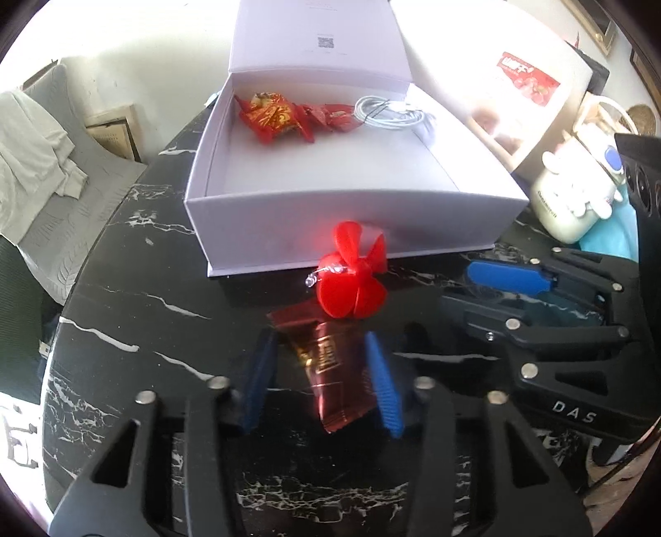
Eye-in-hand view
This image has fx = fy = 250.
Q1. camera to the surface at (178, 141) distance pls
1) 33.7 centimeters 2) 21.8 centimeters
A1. 2)

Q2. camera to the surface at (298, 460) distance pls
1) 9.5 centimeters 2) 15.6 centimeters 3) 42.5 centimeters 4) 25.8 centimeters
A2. 1)

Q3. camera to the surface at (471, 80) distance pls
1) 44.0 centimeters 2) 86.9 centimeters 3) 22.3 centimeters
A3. 3)

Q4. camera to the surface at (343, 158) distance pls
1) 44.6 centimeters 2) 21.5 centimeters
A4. 2)

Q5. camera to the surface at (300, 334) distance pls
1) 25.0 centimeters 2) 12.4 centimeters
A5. 2)

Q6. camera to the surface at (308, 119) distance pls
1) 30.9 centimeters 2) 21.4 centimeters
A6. 2)

